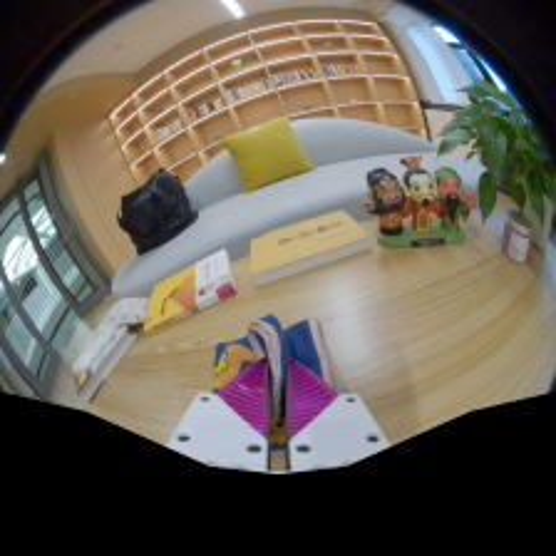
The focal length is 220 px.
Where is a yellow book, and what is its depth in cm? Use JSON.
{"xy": [321, 239], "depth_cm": 36.2}
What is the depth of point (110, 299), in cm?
188.9
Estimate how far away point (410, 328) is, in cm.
20.8
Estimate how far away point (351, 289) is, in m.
0.29
